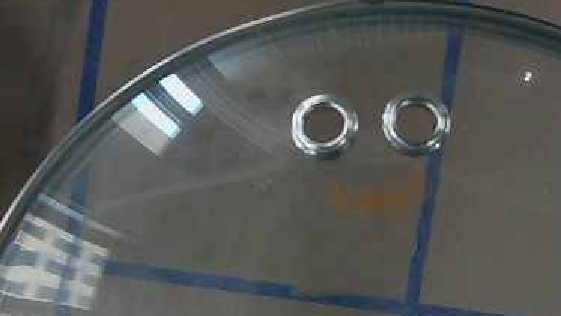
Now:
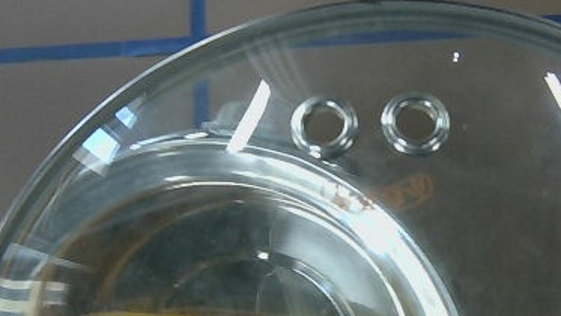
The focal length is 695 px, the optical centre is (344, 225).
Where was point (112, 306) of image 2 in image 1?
out of view
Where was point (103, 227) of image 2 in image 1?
out of view
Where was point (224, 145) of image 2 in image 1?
out of view
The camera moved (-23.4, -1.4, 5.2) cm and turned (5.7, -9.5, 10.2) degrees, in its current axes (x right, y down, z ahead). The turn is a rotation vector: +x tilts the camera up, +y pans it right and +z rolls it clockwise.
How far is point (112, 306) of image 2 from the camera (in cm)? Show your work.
Same point in image 1: out of view, so can't triangulate
Estimated depth ≈ 23.6 cm
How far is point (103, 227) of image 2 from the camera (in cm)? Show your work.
Same point in image 1: out of view, so can't triangulate
Estimated depth ≈ 22.7 cm
